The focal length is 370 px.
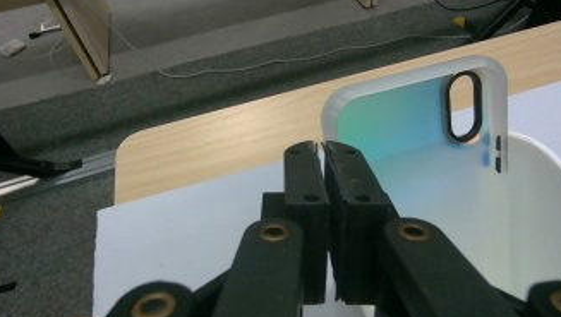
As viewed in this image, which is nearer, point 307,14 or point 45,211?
point 45,211

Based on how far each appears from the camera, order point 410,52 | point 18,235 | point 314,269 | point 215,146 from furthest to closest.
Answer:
point 410,52, point 18,235, point 215,146, point 314,269

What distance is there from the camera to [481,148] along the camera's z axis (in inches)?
6.25

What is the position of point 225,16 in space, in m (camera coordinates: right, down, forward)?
(-0.257, -0.673, 1.743)

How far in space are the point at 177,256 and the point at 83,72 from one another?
1.59 meters

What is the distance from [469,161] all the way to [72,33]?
1465 millimetres

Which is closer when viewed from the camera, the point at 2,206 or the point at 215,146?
the point at 215,146

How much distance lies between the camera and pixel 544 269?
0.16 m

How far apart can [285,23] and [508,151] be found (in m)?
1.60

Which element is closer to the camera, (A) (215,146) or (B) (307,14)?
(A) (215,146)

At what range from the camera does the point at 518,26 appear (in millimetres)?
1380

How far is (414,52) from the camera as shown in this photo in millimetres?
1417

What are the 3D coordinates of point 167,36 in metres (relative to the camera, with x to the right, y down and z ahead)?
(-0.512, -0.553, 1.683)

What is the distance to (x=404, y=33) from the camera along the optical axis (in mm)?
1501

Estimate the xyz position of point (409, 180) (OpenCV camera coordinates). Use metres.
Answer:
(0.056, 0.010, 0.160)

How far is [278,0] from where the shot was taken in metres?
1.77

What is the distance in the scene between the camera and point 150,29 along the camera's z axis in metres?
1.73

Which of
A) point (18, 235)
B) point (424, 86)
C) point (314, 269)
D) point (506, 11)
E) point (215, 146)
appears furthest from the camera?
point (506, 11)

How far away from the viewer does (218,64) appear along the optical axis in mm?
1512

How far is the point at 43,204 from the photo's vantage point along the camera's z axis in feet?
3.79

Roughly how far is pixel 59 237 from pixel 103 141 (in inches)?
14.37

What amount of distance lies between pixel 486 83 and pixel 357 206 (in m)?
0.10

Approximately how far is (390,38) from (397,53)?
105mm
